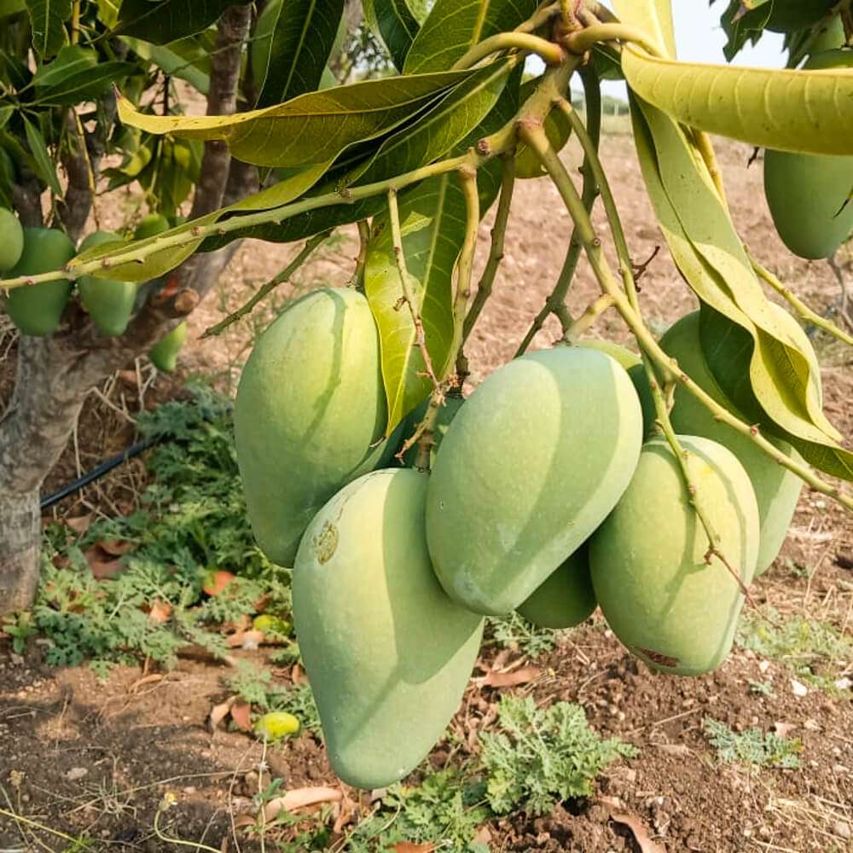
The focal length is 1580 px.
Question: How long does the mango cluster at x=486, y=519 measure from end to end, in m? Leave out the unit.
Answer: 0.228

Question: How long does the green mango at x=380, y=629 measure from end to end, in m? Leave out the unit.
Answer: 0.132

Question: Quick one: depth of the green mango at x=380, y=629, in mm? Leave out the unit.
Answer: 659

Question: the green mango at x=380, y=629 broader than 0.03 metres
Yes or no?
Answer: yes

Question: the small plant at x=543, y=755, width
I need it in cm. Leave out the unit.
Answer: 14.1

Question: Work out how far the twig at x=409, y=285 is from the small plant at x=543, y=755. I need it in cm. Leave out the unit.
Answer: 89.7

